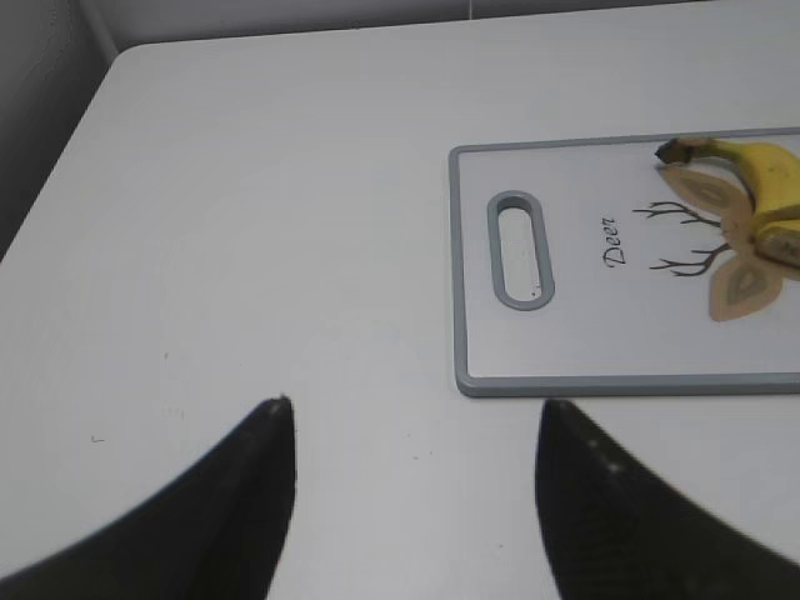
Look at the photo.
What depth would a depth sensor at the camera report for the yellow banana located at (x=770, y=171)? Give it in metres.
0.420

